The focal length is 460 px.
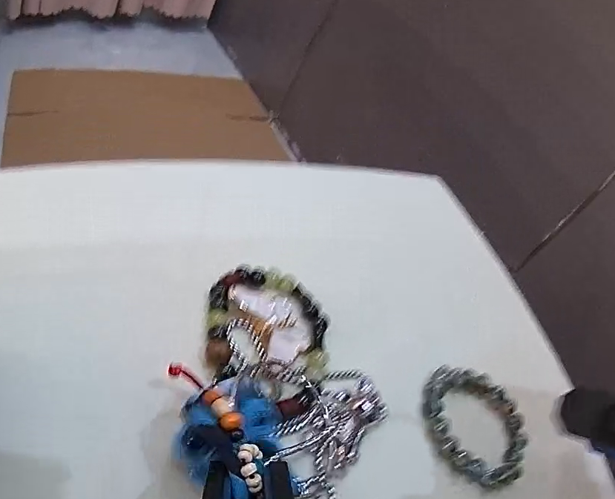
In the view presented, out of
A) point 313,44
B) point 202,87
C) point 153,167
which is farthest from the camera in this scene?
point 202,87

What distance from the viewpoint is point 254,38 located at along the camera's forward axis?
4.310 ft

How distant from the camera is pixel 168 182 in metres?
0.225

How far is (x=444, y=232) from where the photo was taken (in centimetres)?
30.7

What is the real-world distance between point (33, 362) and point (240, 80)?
136.8cm

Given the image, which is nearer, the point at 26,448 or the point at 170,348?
the point at 26,448

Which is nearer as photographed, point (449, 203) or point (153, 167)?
point (153, 167)

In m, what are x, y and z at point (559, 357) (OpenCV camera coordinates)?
(0.379, 0.136, 0.592)

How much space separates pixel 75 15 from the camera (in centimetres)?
135.7

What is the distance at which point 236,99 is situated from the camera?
4.137ft

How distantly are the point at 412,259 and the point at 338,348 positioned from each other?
9.4 centimetres

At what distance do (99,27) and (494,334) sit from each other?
1580mm

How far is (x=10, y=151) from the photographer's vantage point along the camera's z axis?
796 millimetres

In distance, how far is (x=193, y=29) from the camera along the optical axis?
1568 mm

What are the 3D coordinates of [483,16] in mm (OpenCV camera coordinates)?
(312, -421, 686)

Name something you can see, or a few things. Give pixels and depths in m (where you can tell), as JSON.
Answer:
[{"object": "dark-and-green bead bracelet", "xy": [263, 317]}, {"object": "white table", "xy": [63, 317], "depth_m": 0.152}, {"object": "dark wall", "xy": [538, 65], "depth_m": 0.615}]

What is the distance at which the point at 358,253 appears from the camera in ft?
0.820

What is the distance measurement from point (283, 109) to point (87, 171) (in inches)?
41.14
